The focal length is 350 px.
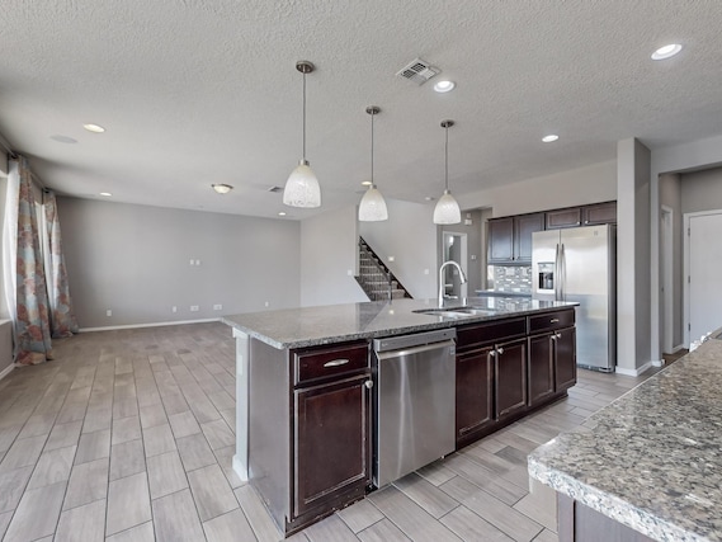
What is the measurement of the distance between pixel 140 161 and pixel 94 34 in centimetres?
270

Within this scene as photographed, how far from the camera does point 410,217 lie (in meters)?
7.68

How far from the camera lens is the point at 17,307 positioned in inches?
171

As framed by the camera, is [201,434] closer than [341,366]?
No

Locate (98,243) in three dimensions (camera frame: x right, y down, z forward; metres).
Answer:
(-5.15, -0.55, 7.11)

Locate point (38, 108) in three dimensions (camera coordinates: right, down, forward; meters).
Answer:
(-2.76, -1.40, 3.13)

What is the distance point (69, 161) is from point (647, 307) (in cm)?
745

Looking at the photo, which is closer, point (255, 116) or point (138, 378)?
point (255, 116)

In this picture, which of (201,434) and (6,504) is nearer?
(6,504)

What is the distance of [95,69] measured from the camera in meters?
2.51

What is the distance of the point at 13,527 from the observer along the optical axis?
1733mm

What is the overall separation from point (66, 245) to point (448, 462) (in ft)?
25.9

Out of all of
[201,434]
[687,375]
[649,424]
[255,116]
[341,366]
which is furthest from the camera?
[255,116]

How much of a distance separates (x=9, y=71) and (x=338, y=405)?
10.6 ft

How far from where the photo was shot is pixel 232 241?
28.1 ft

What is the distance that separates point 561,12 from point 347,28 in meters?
1.20

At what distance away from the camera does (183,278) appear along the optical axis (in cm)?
795

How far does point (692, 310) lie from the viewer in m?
4.69

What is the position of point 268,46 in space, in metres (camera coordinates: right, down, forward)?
(-0.58, -1.42, 2.24)

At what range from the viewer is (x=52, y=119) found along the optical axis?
11.0 feet

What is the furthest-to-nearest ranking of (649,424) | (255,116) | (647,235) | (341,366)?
(647,235) → (255,116) → (341,366) → (649,424)

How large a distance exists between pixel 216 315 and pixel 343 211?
12.8ft

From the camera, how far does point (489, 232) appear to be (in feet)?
18.7
